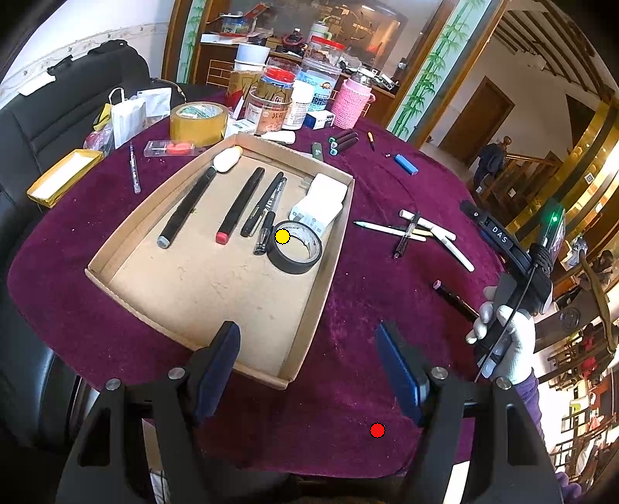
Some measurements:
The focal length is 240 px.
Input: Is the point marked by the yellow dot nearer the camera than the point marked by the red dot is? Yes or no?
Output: no
